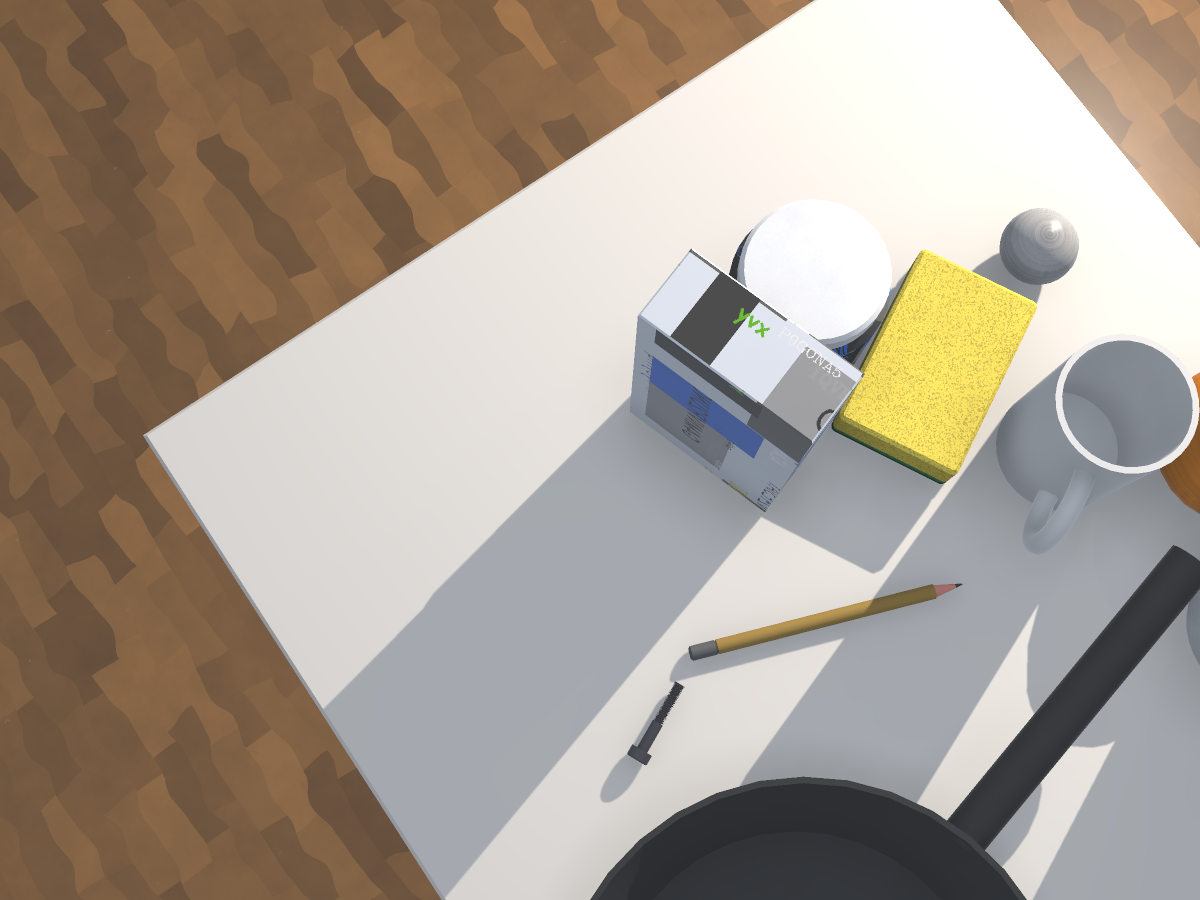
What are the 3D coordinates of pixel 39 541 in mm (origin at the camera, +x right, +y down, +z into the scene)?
(-631, 103, 1650)

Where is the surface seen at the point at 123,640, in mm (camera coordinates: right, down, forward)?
(-529, 211, 1628)

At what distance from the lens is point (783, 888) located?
71.7cm

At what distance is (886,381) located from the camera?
0.742 metres

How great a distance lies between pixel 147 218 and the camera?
1727 millimetres

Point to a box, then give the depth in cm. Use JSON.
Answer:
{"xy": [734, 379], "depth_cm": 59.3}

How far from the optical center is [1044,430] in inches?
26.96

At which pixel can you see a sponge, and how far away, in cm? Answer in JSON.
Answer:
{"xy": [935, 367], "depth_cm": 74.4}

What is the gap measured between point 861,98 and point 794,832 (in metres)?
0.393

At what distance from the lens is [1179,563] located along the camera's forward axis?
68.0 cm

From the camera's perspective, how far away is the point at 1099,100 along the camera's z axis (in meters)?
1.756

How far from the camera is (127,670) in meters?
1.621

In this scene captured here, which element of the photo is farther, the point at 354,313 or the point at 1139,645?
the point at 354,313

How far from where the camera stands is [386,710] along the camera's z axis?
2.423 ft

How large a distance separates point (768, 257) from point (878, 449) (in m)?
0.143

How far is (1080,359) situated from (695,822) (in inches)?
11.22

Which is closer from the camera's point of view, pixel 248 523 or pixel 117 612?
pixel 248 523

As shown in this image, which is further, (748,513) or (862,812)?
(748,513)

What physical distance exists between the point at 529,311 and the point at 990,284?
0.240 m
